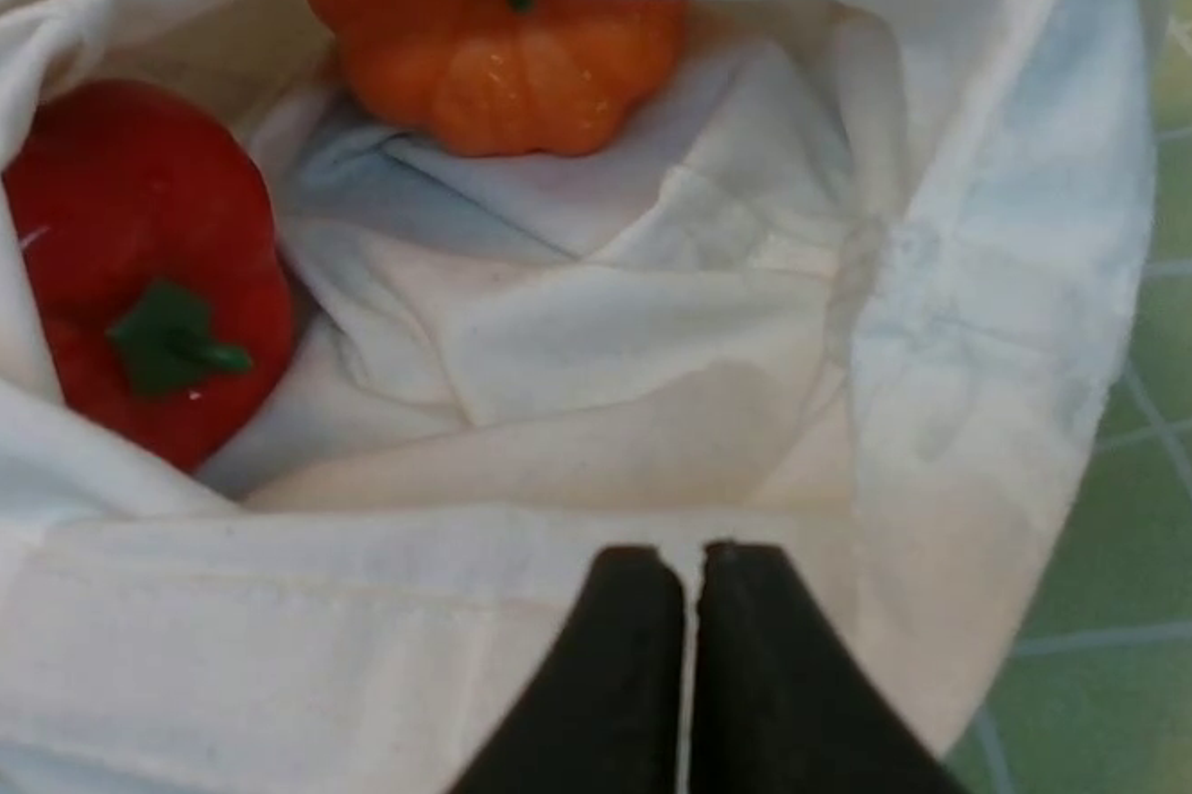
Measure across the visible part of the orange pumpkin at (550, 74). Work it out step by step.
Real size ≈ 6.1 cm
Edge pixels: (337, 63), (671, 81)
Size in pixels = √((671 − 337)² + (81 − 63)²) = 334 px
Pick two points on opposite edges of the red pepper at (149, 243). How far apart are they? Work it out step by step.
Real size ≈ 7.1 cm
Edge pixels: (105, 79), (208, 458)
Size in pixels = √((208 − 105)² + (458 − 79)²) = 393 px
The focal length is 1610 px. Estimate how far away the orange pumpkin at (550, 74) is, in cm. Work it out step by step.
Distance from the camera = focal length × real size / size in pixels = 1610 × 6.1 / 334 = 29.4 cm
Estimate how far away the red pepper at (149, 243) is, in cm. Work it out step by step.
Distance from the camera = focal length × real size / size in pixels = 1610 × 7.1 / 393 = 29.1 cm
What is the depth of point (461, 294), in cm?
29.9
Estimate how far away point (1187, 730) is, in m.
0.247
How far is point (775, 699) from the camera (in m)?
0.091
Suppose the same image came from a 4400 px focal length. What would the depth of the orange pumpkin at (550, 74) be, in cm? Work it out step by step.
Distance from the camera = focal length × real size / size in pixels = 4400 × 6.1 / 334 = 80.4 cm
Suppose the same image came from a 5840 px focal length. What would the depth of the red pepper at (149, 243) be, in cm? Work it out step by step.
Distance from the camera = focal length × real size / size in pixels = 5840 × 7.1 / 393 = 105.5 cm
